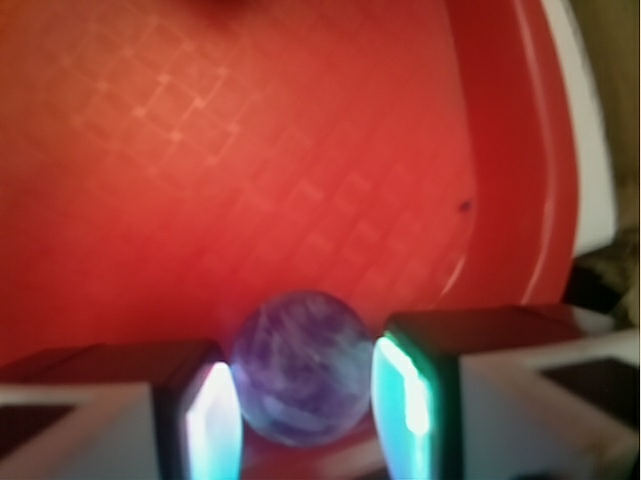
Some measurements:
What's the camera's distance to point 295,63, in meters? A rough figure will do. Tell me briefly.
Looking through the camera, point 295,63 is about 0.07 m away.
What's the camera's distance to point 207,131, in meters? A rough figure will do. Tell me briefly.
Looking through the camera, point 207,131 is about 0.07 m away.
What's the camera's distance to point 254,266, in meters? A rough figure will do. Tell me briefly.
Looking through the camera, point 254,266 is about 0.07 m away.
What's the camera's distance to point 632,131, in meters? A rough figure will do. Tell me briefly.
Looking through the camera, point 632,131 is about 0.10 m away.
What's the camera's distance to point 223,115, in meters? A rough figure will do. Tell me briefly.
Looking through the camera, point 223,115 is about 0.07 m away.
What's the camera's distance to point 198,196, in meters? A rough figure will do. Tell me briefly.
Looking through the camera, point 198,196 is about 0.07 m away.
